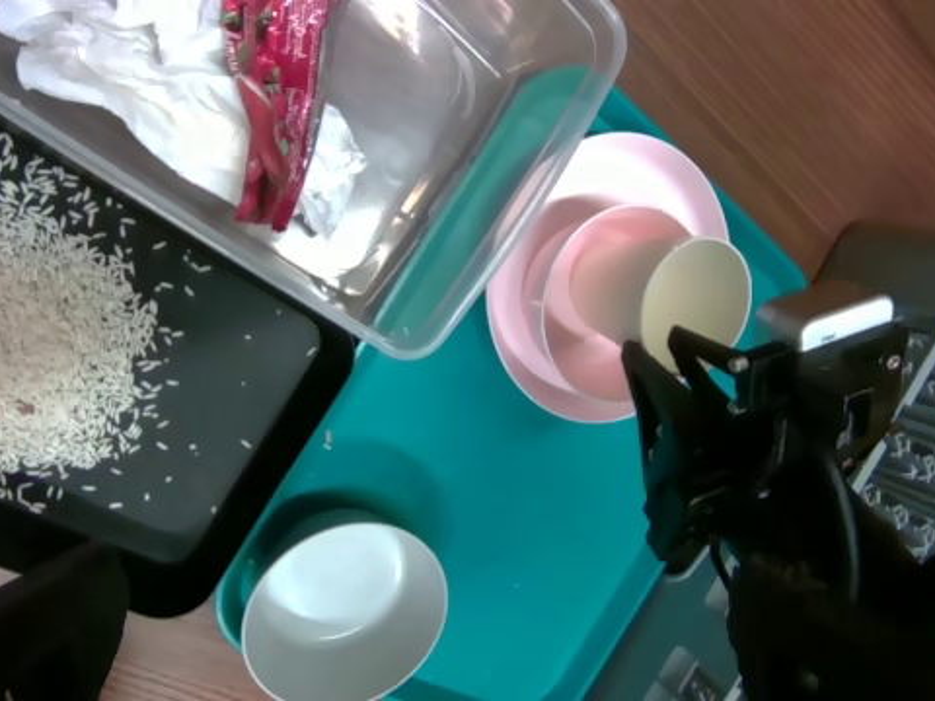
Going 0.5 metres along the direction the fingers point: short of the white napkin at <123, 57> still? Nope
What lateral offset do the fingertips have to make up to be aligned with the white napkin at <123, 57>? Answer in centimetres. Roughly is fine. Left: 13 centimetres
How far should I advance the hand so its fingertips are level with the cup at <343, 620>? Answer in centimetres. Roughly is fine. 22 centimetres
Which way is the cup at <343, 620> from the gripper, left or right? Left
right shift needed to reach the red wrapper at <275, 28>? Nope
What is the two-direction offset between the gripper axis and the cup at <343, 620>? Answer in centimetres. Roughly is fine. Left: 6 centimetres, down: 27 centimetres
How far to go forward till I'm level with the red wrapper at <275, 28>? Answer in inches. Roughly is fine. 10 inches
